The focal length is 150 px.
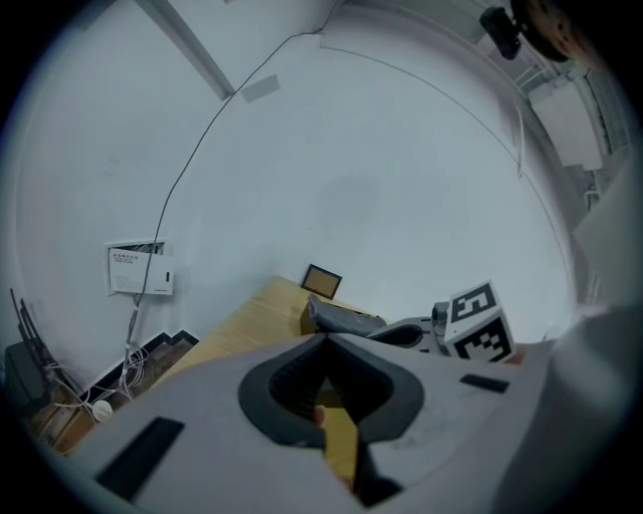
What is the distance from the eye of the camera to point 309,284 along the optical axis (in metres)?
0.653

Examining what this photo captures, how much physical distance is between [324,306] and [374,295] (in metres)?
0.391

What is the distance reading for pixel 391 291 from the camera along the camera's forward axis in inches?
26.43

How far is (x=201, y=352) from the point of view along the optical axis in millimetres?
186

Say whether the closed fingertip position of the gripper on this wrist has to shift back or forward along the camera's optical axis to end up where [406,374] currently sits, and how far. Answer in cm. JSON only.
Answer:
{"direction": "back", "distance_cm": 6.0}

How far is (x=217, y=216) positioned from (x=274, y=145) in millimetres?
427

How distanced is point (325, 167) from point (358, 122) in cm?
28.8

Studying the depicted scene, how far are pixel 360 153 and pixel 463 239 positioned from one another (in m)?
0.689

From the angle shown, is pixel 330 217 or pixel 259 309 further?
pixel 330 217

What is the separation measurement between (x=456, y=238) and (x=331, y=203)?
2.195ft

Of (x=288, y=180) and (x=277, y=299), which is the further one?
(x=288, y=180)

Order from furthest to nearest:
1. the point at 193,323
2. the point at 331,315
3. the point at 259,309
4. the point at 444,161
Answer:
the point at 193,323 > the point at 444,161 > the point at 259,309 > the point at 331,315

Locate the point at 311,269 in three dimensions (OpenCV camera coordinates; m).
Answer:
(-0.046, 0.055, 0.651)

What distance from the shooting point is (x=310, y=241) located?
643 mm

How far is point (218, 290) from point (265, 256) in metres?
0.331

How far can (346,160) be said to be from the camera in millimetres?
591

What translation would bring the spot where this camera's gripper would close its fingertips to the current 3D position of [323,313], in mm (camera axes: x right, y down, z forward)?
(-7, 69, 205)

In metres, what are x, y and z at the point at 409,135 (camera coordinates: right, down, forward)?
(0.425, -0.599, 0.563)

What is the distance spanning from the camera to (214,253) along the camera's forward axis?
652 mm

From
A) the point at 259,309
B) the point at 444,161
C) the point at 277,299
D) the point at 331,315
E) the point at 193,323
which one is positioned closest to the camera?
the point at 331,315

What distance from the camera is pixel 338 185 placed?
0.608m

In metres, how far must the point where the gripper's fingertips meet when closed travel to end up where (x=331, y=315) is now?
0.238

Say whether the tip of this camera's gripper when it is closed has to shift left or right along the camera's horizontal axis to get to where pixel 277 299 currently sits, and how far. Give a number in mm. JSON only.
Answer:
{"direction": "left", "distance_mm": 153}

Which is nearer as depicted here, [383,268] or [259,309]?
[259,309]

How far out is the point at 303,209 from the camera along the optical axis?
2.047ft

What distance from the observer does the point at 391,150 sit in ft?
1.899

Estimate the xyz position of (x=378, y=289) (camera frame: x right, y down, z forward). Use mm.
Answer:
(258, 152, 671)
